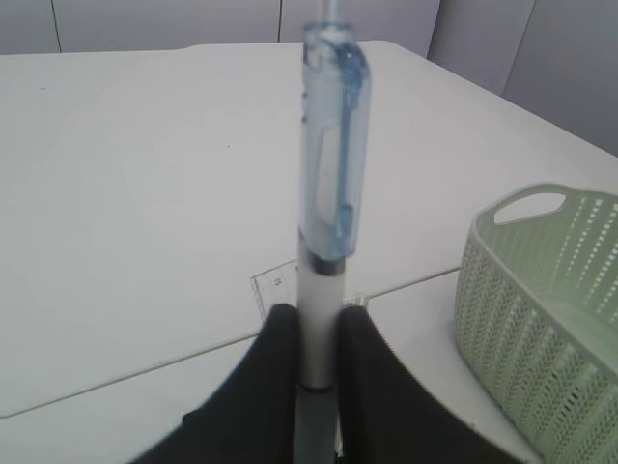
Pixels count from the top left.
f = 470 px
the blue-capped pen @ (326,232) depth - 10.1 centimetres
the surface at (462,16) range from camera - 105.5 centimetres
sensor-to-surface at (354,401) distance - 8.8 centimetres
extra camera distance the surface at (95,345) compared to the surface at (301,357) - 17.6 centimetres
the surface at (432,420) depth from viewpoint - 7.2 centimetres
